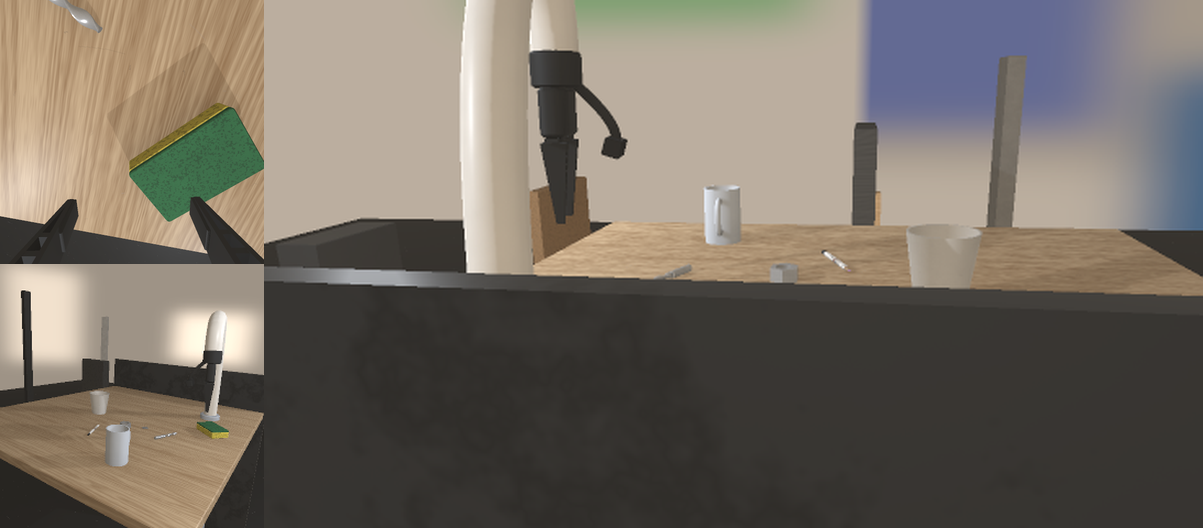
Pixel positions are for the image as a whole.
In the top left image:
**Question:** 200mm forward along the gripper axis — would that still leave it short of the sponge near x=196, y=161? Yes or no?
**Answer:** no

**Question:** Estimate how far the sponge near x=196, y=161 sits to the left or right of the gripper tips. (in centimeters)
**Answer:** right by 6

